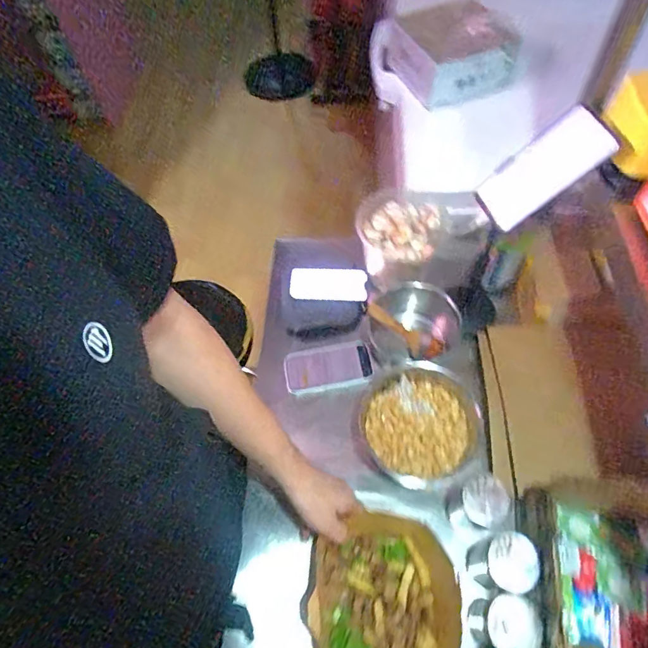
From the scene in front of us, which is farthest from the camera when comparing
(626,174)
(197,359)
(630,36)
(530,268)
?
(630,36)

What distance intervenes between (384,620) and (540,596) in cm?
19.3

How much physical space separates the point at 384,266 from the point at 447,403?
28.8 cm

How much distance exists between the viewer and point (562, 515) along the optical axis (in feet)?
2.182

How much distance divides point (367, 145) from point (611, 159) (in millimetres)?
539

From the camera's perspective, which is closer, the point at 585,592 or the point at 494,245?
the point at 585,592

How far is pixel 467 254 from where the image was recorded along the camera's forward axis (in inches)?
35.36

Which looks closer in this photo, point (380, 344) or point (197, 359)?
point (197, 359)

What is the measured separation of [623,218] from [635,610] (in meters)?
0.524

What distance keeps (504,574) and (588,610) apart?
0.457 feet

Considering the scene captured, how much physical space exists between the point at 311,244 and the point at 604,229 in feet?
1.770

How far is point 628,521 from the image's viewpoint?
66.1cm

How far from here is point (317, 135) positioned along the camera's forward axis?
105.8 cm

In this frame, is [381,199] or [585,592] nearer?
[585,592]

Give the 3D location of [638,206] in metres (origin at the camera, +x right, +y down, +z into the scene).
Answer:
(0.412, -0.154, 0.609)

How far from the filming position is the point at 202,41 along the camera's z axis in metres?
0.984

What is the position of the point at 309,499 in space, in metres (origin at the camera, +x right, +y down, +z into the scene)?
(-0.018, 0.219, 0.580)

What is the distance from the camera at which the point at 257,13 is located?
0.944 meters

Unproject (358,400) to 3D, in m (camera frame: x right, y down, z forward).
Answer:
(0.059, 0.131, 0.800)

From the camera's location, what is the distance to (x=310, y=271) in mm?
924

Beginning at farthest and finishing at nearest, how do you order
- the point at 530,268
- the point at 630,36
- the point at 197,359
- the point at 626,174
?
the point at 630,36
the point at 530,268
the point at 626,174
the point at 197,359

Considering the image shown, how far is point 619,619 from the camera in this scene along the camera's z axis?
60.5cm

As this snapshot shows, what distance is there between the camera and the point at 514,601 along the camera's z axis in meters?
0.552
